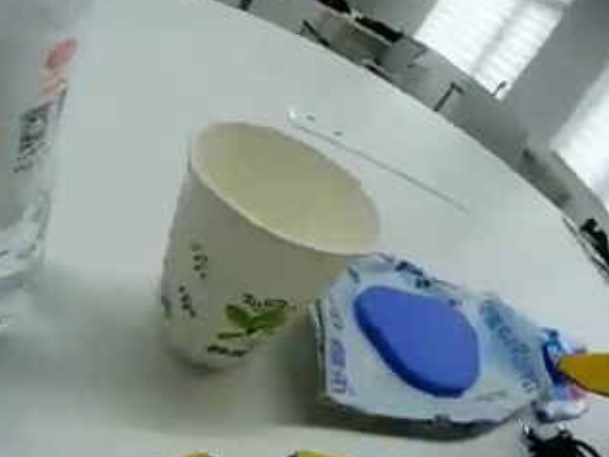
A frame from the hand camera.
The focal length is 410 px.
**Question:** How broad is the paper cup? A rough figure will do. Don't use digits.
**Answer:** Fifty-six millimetres

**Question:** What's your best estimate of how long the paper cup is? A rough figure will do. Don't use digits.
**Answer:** Eighty-six millimetres

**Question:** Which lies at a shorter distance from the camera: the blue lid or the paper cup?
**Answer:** The paper cup

